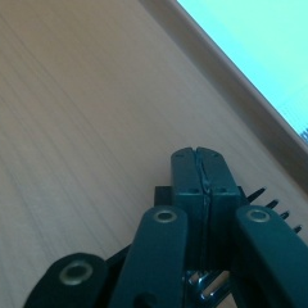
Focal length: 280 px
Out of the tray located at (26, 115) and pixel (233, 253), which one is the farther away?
Looks like the tray located at (26, 115).
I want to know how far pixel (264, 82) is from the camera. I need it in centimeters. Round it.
It's roughly 13 centimeters from the lens.
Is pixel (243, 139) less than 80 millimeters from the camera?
No.
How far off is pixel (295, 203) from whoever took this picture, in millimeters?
Close to 112 millimeters.
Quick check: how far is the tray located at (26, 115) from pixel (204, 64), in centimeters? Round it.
Roughly 8 centimeters in a straight line.
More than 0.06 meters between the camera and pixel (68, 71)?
Yes.
